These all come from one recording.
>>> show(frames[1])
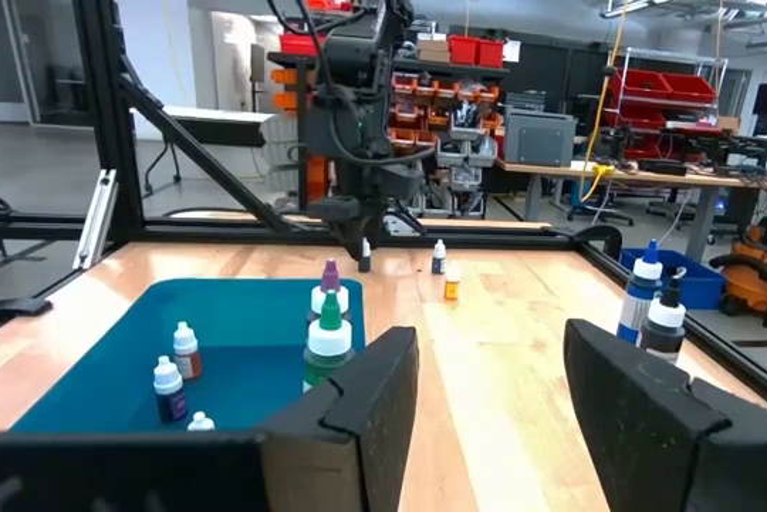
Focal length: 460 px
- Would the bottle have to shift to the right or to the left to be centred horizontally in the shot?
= right
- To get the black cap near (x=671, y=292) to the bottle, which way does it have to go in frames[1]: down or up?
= down
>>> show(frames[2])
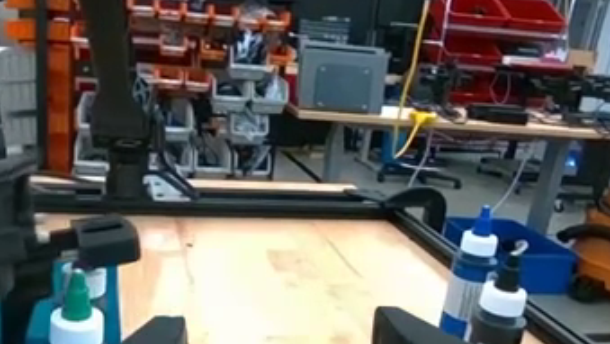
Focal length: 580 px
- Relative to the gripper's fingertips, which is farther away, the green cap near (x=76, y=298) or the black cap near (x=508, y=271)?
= black cap
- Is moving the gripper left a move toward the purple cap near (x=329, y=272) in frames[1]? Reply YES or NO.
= YES
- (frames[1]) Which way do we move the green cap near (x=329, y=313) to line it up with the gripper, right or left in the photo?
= right
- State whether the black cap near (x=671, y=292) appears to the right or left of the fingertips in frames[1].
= right
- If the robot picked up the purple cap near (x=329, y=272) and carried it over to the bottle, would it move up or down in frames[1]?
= down
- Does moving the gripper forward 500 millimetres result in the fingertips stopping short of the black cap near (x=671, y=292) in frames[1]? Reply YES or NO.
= NO
